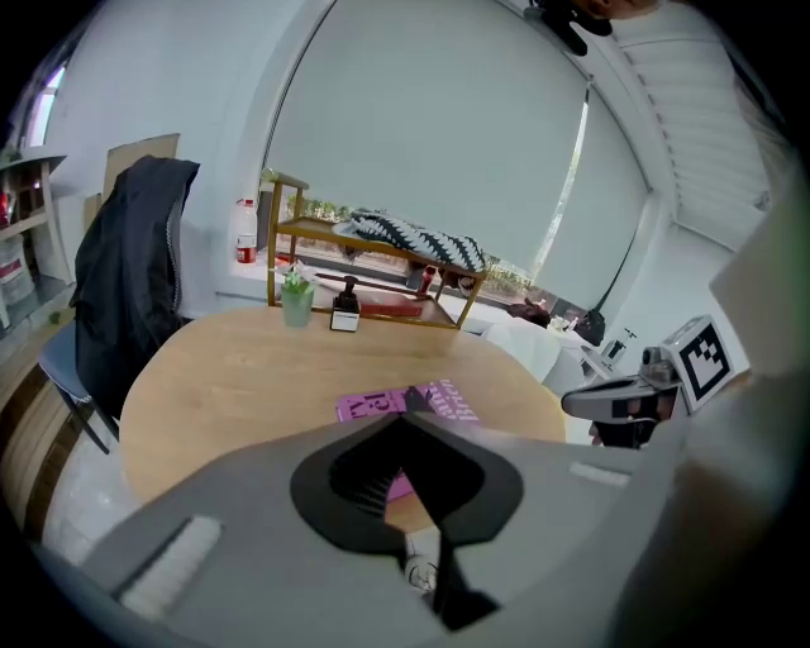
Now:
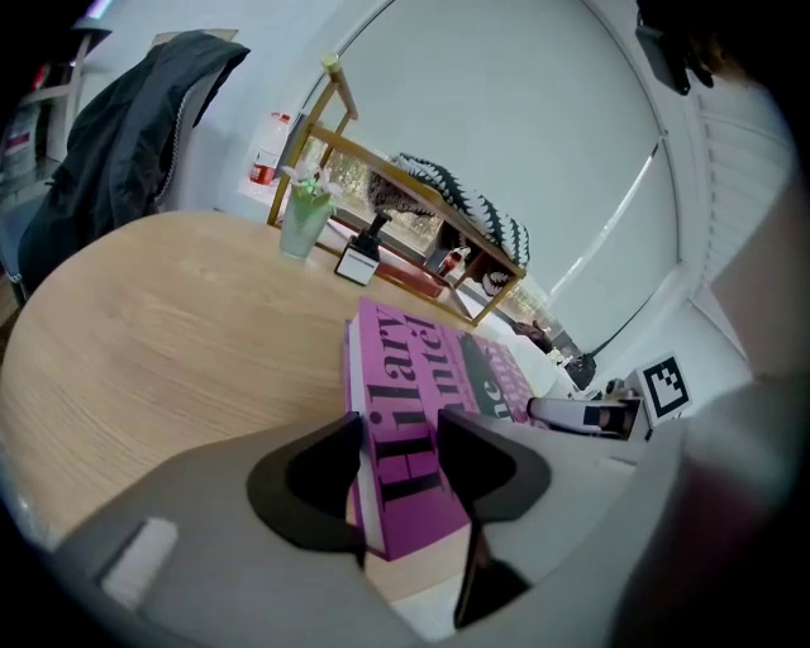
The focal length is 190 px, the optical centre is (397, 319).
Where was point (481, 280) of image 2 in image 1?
[457, 285]
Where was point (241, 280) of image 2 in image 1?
[271, 358]
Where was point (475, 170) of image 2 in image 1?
[422, 190]
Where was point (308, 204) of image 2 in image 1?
[296, 293]
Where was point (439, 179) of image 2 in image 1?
[385, 232]
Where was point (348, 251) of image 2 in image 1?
[335, 312]
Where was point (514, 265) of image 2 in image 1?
[471, 272]
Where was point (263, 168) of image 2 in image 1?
[246, 250]
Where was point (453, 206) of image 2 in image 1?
[403, 249]
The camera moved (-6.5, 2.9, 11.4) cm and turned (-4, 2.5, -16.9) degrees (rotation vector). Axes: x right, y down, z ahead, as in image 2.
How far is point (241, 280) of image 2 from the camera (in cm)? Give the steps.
In image 1: (271, 358)
Lens distortion: too large to triangulate
Depth ≈ 20.2 cm
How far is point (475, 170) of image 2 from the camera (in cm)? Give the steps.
In image 1: (422, 190)
Lens distortion: too large to triangulate
Depth ≈ 68.3 cm
